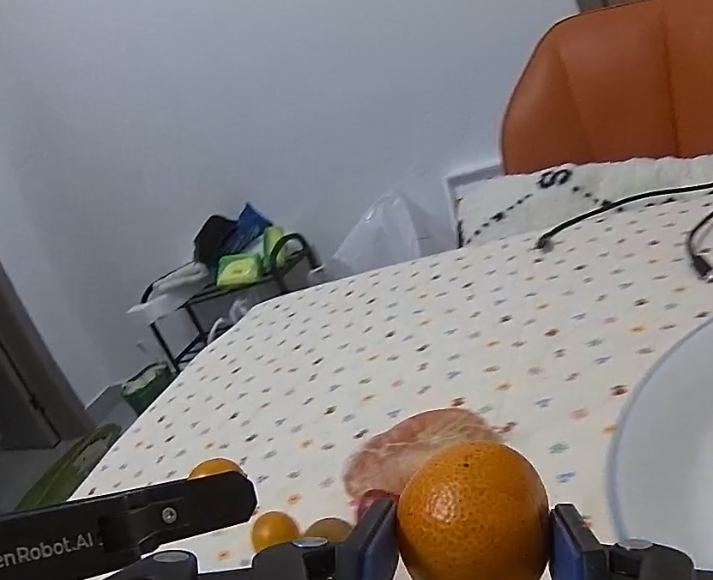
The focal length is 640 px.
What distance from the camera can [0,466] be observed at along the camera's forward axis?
2.894m

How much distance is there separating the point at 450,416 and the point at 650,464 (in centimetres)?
11.7

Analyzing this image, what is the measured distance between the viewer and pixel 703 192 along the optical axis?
18.50 inches

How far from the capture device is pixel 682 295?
339 millimetres

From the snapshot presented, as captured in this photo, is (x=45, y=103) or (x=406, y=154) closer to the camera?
(x=406, y=154)

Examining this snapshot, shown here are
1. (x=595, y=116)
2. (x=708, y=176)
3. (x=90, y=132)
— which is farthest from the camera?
(x=90, y=132)

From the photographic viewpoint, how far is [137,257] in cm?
241.9

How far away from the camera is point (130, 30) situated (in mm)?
1988

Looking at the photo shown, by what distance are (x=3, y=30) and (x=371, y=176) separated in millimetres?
1709

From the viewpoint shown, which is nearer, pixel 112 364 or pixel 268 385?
pixel 268 385

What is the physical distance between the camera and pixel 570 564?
100mm

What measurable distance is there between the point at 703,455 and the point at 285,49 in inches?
72.47

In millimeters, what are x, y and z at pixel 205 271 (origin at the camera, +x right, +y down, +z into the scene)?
(-499, -67, 2081)

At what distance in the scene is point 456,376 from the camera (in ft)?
1.193

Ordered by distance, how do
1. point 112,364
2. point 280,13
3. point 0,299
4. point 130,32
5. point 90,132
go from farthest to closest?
point 112,364 > point 0,299 > point 90,132 > point 130,32 > point 280,13

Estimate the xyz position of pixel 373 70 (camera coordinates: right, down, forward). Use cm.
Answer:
(3.1, -62.6, 176.7)

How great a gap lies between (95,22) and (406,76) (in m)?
1.171

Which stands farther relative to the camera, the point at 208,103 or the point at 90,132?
the point at 90,132

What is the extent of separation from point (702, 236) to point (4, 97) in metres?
2.711

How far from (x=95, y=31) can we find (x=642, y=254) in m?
2.185

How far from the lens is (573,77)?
2.791 feet

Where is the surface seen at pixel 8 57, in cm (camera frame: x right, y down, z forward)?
(-145.6, -96.8, 223.1)

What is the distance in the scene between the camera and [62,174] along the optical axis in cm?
237.9
